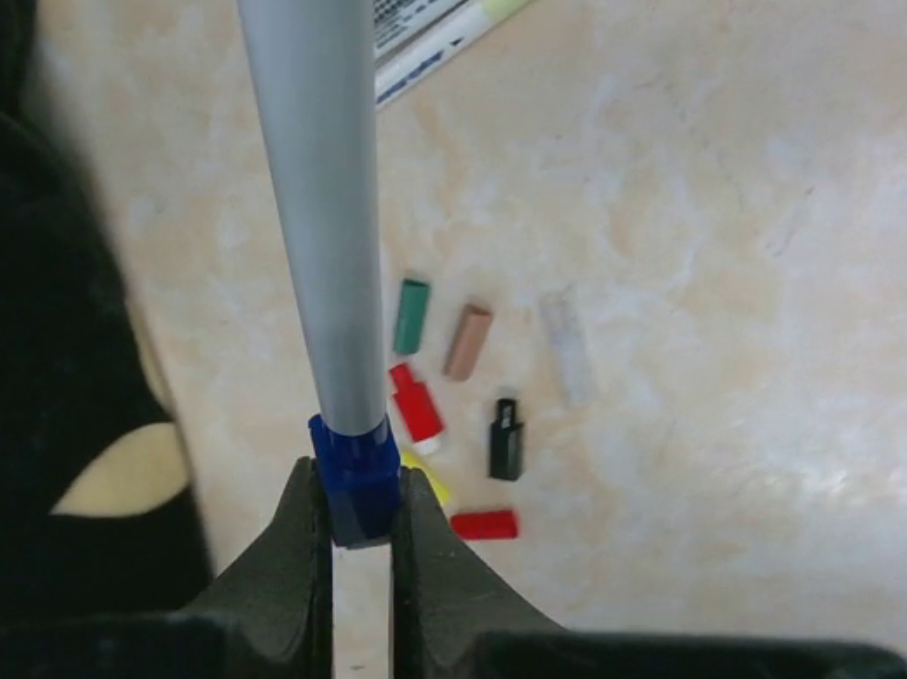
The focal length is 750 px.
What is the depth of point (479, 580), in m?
0.088
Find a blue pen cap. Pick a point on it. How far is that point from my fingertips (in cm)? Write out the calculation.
Where the fingertips would meet: pixel (369, 488), depth ≈ 14.9 cm
Blue pen cap: pixel (359, 467), depth ≈ 11.5 cm
Forward = object depth - fingertip depth = 11.5 - 14.9 = -3.4 cm
Right of the fingertips ≈ -0.1 cm
Down from the fingertips ≈ -0.7 cm
Straight-line distance = sqrt(forward^2 + right^2 + down^2) = sqrt((-3.4)^2 + (-0.1)^2 + (-0.7)^2) = 3.5 cm
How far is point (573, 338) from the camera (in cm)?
29.1
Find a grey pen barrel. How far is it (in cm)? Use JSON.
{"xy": [303, 7], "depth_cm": 5.4}
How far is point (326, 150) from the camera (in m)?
0.066
